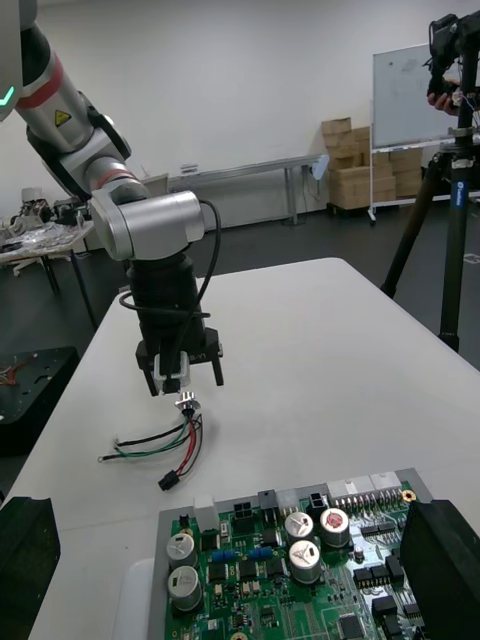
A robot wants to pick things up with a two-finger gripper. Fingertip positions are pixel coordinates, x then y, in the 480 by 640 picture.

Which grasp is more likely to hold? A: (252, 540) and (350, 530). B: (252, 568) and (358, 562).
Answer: B

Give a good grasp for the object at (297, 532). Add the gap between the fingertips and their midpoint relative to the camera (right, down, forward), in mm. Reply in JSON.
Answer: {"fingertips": [[263, 530], [345, 582]], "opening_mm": 57, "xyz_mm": [41, 142, 237]}

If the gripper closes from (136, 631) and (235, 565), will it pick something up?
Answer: Yes

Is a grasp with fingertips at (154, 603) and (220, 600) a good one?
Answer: Yes

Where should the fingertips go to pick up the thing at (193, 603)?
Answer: [[138, 595], [238, 595]]

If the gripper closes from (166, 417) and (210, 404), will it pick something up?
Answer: Yes

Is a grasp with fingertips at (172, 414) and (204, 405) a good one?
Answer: Yes

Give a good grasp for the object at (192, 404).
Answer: [[171, 416], [206, 405]]

